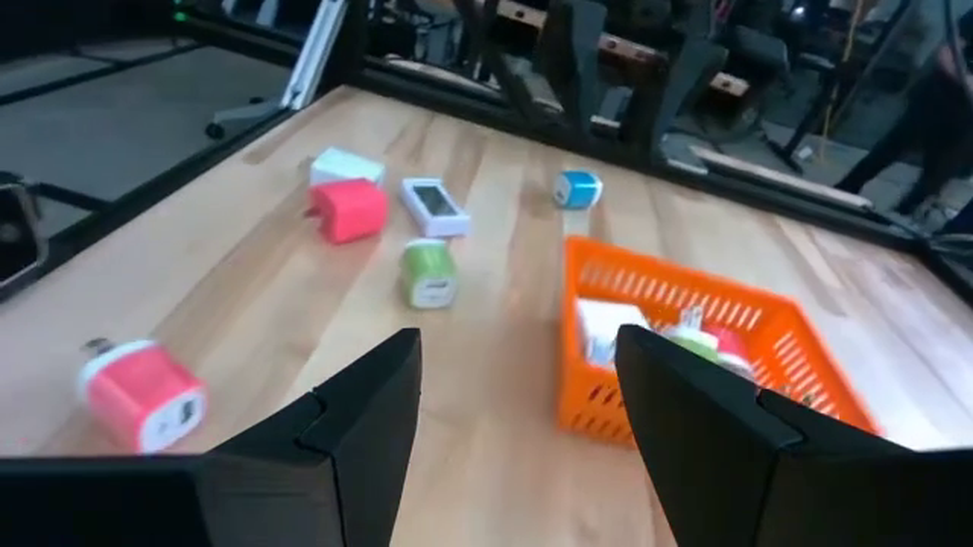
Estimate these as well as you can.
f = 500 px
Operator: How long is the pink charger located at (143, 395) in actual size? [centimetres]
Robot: approximately 5.6 cm
